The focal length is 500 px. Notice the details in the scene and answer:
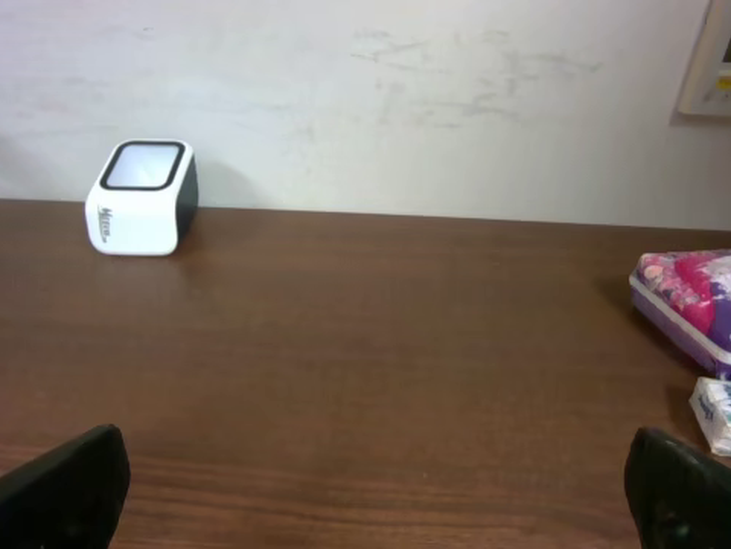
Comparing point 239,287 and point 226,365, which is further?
point 239,287

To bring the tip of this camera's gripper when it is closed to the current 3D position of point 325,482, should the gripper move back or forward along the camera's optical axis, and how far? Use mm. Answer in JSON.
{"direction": "forward", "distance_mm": 190}

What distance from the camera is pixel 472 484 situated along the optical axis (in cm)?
28.7

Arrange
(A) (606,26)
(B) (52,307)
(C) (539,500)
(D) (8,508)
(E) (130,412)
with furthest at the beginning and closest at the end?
(A) (606,26)
(B) (52,307)
(E) (130,412)
(C) (539,500)
(D) (8,508)

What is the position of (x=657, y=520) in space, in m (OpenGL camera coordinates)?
(0.050, -0.042, -0.084)

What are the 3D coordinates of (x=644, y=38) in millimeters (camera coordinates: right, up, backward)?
(296, 249, -514)

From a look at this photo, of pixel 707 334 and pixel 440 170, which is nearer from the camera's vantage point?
pixel 707 334

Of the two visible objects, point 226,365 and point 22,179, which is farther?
point 22,179

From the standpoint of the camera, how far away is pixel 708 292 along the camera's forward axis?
1.195 feet

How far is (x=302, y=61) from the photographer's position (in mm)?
544

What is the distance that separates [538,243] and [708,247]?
20.6cm

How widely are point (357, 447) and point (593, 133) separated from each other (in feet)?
1.511

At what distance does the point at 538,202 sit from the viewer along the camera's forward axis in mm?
610

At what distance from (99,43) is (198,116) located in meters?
0.126

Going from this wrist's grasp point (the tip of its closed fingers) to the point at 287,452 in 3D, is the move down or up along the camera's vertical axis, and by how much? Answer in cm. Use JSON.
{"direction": "down", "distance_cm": 7.4}

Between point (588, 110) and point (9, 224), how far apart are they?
2.215 feet

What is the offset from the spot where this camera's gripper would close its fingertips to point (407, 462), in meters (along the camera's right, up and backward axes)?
(0.025, -0.079, -0.203)

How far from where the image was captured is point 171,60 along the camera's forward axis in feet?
1.801

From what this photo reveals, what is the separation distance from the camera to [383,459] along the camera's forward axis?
0.984 feet

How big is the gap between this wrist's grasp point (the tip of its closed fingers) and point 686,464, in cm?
5.3

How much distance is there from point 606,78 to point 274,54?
0.366 meters

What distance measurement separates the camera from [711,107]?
0.536 m

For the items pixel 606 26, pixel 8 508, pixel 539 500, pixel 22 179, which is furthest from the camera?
pixel 22 179

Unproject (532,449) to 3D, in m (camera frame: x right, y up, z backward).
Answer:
(0.105, -0.110, -0.310)

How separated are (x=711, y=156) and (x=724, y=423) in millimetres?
415

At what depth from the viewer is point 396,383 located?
0.358 metres

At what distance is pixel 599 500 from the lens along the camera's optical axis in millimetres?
279
